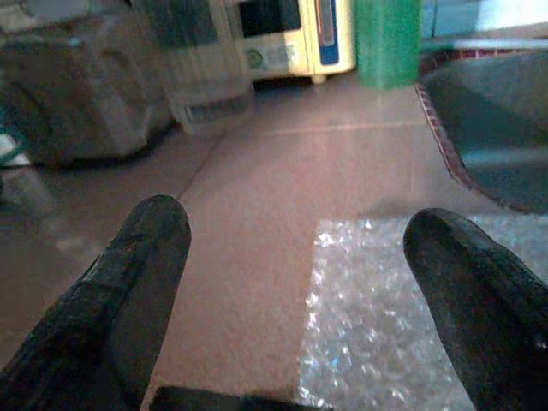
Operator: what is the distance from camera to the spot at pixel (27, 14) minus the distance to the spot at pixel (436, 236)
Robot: 0.158 m farther.
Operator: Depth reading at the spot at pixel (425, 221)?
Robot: I'd say 0.095 m.
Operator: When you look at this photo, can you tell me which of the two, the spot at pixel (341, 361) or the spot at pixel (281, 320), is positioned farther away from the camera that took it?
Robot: I'd go with the spot at pixel (281, 320).
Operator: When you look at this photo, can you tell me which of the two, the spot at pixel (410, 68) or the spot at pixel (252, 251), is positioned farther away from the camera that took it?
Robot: The spot at pixel (410, 68), it's more distant.
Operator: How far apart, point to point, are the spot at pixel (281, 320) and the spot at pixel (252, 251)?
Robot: Close to 0.053 m.
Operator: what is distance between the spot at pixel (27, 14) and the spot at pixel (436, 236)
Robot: Looks like 0.307 m.
